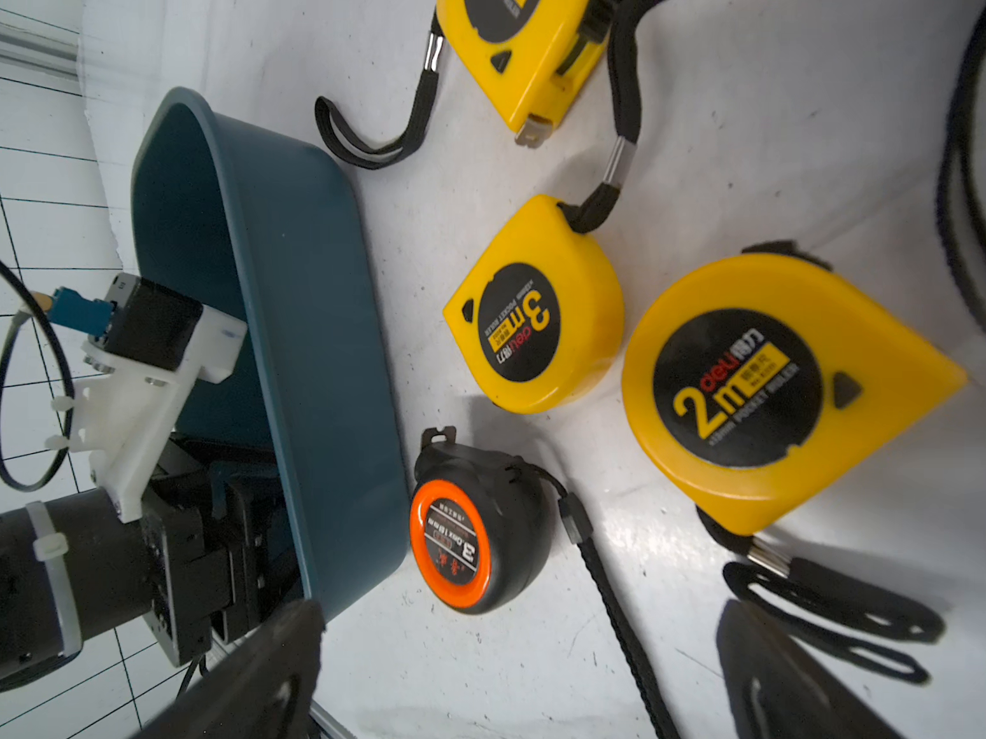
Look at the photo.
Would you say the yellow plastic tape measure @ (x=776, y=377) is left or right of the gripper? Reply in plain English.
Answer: From the hand's current position, the yellow plastic tape measure @ (x=776, y=377) is to the right.
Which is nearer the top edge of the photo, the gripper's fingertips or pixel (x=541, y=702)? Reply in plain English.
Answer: The gripper's fingertips are nearer the top of the photo than pixel (x=541, y=702).
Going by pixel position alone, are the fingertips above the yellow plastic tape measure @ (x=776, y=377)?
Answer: No.
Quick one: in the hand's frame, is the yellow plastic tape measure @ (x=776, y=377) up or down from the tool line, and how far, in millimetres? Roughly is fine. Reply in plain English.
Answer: The up/down offset of the yellow plastic tape measure @ (x=776, y=377) from the tool axis, in the gripper's frame, is 47 mm up.
